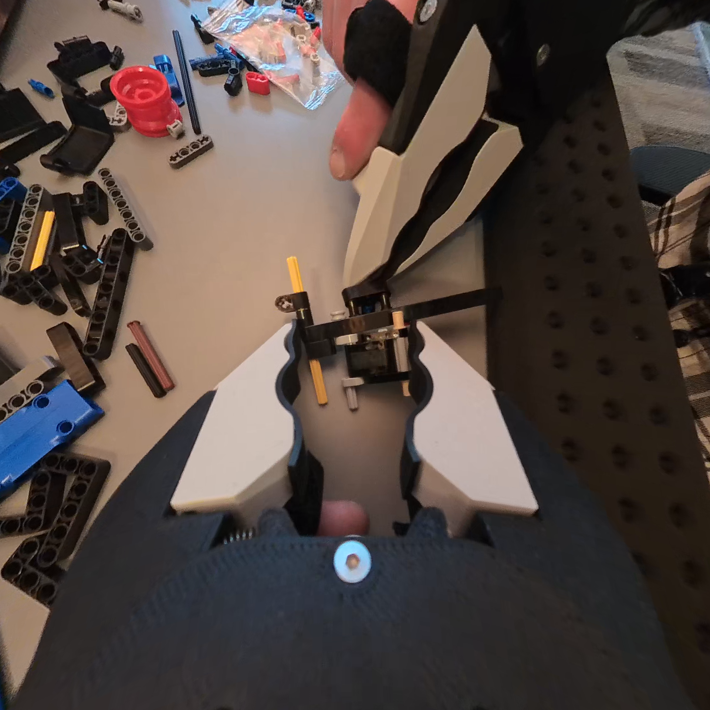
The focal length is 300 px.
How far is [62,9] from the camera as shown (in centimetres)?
21.2

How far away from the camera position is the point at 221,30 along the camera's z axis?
20.1 centimetres

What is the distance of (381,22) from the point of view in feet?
0.330

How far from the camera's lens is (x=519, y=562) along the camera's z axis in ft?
0.172

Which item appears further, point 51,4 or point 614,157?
point 51,4

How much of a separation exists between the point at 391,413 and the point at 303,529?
0.217 ft

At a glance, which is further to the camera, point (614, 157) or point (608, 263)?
point (614, 157)

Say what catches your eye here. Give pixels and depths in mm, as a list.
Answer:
- black lego assembly [368,345]: 144 mm

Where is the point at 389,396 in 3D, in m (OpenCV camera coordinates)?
(0.018, 0.022, 0.155)

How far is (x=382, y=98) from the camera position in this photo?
0.373 feet

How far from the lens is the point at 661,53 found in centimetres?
144.7

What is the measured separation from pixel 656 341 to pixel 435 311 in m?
0.119

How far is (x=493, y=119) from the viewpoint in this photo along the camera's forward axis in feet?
0.439

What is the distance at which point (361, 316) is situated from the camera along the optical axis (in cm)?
14.1

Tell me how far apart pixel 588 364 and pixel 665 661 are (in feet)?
0.438

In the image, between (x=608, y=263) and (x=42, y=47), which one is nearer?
(x=608, y=263)

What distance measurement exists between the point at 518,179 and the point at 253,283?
17.0 centimetres

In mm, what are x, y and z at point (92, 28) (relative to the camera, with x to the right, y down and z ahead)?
(-185, -230, 210)
